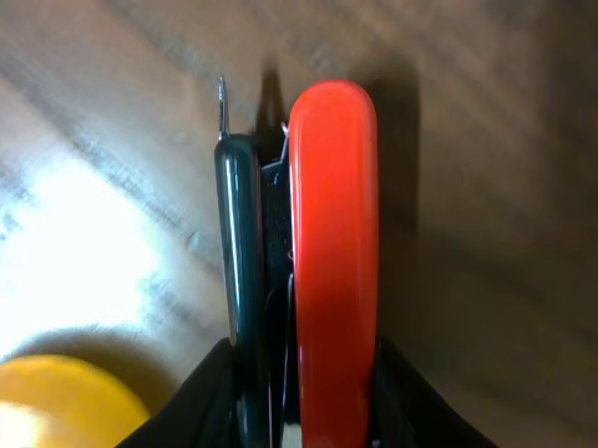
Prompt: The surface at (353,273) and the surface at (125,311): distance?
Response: I'd say 2.4 in.

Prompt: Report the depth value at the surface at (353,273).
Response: 3.0 in or so.

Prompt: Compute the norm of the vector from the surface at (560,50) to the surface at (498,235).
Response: It comes to 1.7 in.

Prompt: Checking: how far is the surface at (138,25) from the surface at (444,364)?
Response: My estimate is 4.2 in.

